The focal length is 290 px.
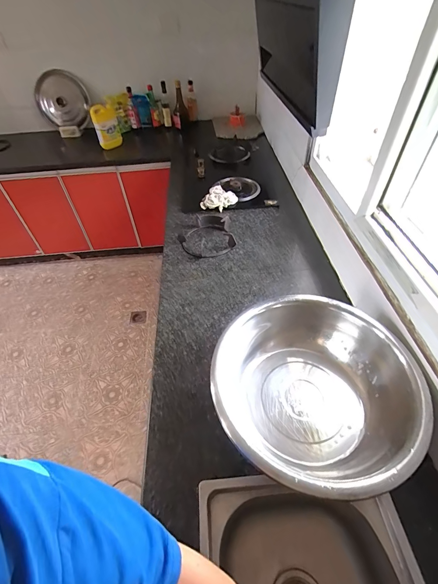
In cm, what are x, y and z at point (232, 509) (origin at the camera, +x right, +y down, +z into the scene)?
(2.5, 41.1, 54.3)

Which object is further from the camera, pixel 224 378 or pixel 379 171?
pixel 379 171

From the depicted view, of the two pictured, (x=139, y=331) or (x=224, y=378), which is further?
(x=139, y=331)

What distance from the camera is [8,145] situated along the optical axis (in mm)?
1686

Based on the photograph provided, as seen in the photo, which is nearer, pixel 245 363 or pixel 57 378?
pixel 245 363

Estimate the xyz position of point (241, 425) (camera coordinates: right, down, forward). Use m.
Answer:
(0.045, 0.266, 0.574)

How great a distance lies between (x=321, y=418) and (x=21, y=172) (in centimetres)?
188.1

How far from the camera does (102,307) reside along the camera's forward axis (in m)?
1.828

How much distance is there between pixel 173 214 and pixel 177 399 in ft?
2.518

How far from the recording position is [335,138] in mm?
1036

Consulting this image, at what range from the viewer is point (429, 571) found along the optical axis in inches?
19.67

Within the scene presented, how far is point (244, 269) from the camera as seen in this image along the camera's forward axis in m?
0.968

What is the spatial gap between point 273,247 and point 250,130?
1084mm

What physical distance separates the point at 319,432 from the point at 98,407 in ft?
3.762

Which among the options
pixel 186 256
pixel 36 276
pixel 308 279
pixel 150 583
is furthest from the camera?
pixel 36 276

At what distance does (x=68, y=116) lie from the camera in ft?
5.746

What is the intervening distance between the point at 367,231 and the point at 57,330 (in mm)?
1685

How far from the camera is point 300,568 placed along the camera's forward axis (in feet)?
1.927

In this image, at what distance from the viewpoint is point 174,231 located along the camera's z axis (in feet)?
3.698

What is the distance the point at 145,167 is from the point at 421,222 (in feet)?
4.550

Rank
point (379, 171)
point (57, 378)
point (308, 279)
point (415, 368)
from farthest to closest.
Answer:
point (57, 378) → point (308, 279) → point (379, 171) → point (415, 368)

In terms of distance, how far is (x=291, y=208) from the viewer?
1.186 m

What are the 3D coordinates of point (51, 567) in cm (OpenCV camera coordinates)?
(-11.2, 18.5, 19.2)
